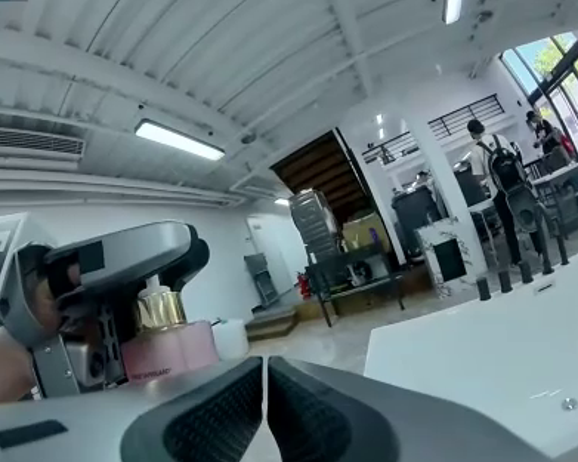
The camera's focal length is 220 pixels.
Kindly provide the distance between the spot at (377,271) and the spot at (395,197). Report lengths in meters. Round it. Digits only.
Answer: 1.10
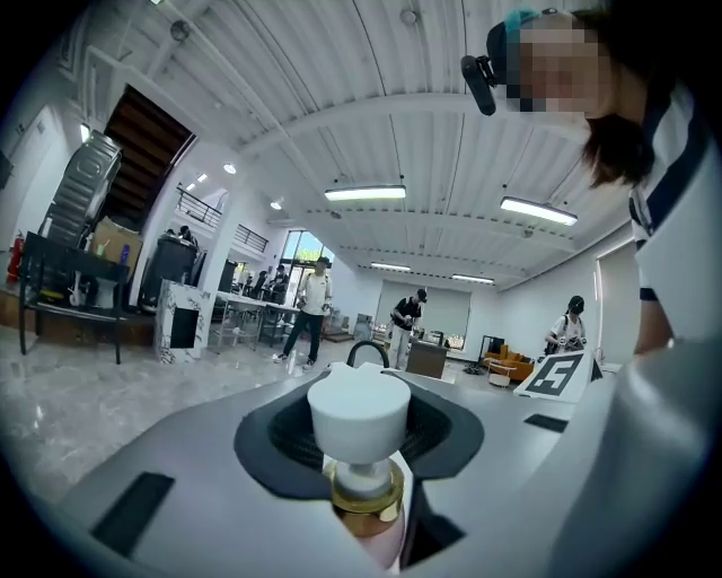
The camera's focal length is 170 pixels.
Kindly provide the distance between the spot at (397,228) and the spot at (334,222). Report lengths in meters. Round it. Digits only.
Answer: 1.43
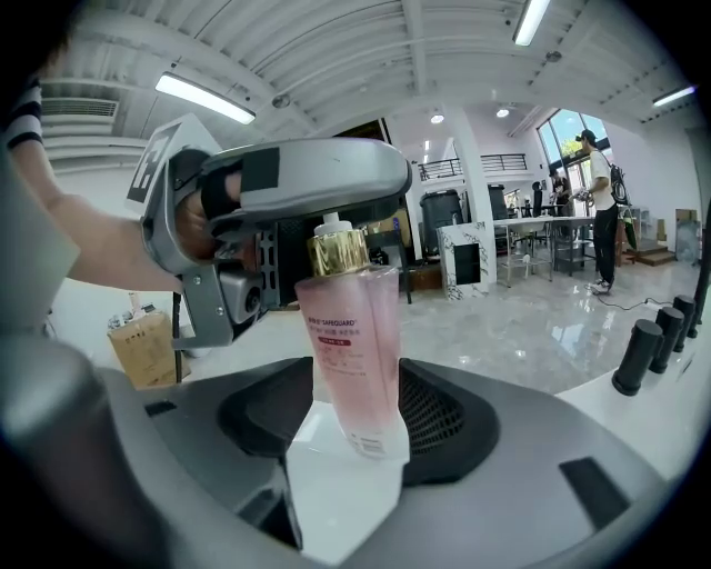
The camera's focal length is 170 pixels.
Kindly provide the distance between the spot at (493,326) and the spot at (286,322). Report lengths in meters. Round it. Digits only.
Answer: 2.29
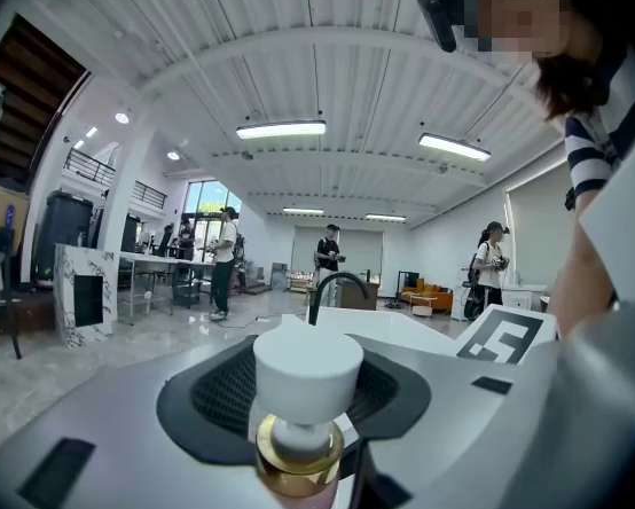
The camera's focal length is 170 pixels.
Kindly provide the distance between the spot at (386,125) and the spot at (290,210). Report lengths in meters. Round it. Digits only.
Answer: 3.36
